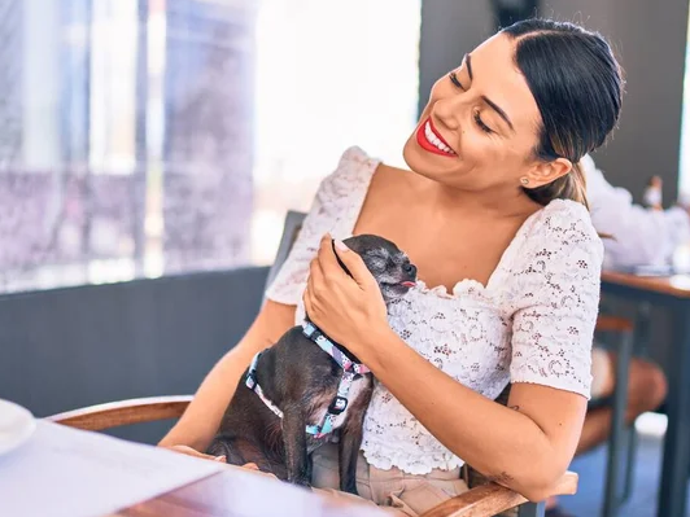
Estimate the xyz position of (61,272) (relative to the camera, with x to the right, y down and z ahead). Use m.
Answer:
(-0.88, 0.04, 2.62)

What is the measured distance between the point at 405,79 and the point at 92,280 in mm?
2103

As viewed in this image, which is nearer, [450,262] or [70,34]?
[450,262]

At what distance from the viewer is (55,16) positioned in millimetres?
2536

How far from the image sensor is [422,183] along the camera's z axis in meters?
1.63

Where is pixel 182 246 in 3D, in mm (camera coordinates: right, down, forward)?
(-590, -42, 3070)

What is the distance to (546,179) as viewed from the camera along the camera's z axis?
1.45 meters

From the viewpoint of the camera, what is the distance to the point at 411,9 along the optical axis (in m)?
4.21

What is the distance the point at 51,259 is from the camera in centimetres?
258

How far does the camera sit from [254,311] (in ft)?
10.7

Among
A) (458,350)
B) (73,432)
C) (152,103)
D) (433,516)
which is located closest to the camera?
(73,432)

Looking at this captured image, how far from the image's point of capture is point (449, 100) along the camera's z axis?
4.60ft

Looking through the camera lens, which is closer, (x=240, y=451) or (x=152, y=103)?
(x=240, y=451)

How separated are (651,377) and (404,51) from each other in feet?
6.44

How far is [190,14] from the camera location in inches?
119

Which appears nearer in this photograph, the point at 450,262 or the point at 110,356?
the point at 450,262

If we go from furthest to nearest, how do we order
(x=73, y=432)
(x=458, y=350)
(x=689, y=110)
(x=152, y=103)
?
(x=689, y=110) → (x=152, y=103) → (x=458, y=350) → (x=73, y=432)

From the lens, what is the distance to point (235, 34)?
10.5 ft

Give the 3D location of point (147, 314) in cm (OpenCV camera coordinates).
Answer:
(-67, 19, 285)

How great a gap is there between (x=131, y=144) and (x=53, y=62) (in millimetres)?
402

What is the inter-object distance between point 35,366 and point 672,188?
3.55 metres

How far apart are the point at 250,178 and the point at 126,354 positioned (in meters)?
0.90

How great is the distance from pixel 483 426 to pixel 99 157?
1888 mm
